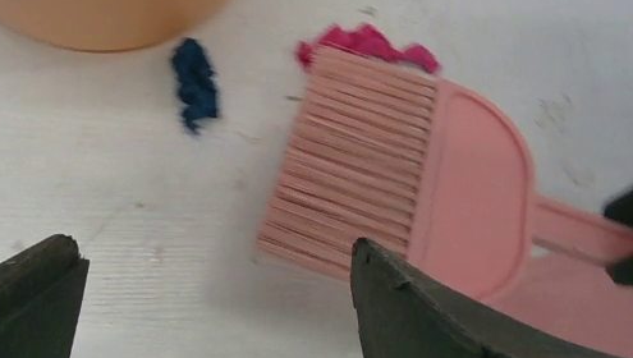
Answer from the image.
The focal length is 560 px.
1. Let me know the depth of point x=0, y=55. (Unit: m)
The depth of point x=0, y=55 is 0.319 m.
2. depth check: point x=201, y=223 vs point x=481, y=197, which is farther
Of the two, point x=201, y=223 and point x=481, y=197, the farther is point x=201, y=223.
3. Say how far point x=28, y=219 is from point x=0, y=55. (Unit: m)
distance from point x=28, y=219 to point x=0, y=55 is roughly 0.107 m
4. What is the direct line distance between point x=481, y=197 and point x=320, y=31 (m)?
A straight line from point x=481, y=197 to point x=320, y=31 would be 0.180 m long.
